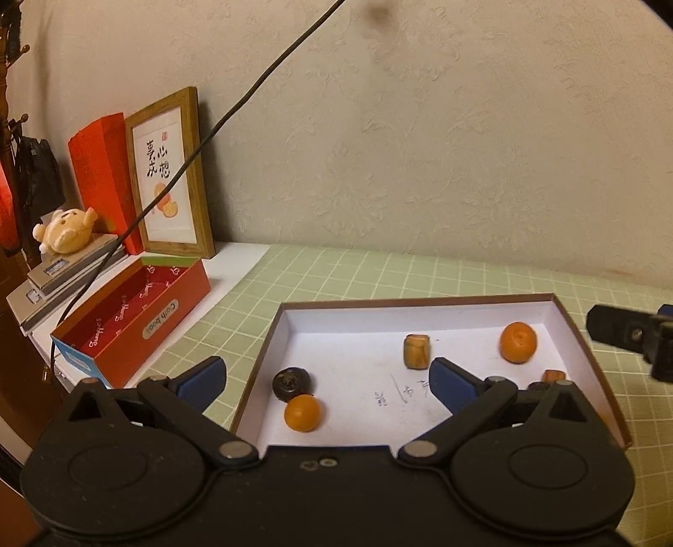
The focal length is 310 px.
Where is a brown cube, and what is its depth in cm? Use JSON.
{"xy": [417, 351], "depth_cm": 28.6}
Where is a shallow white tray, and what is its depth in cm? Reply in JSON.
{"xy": [421, 314], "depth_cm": 33.5}
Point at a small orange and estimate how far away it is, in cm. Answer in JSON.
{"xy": [302, 413], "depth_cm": 24.9}
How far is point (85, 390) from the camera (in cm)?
7.1
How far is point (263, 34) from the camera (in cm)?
39.1
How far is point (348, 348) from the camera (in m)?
0.340
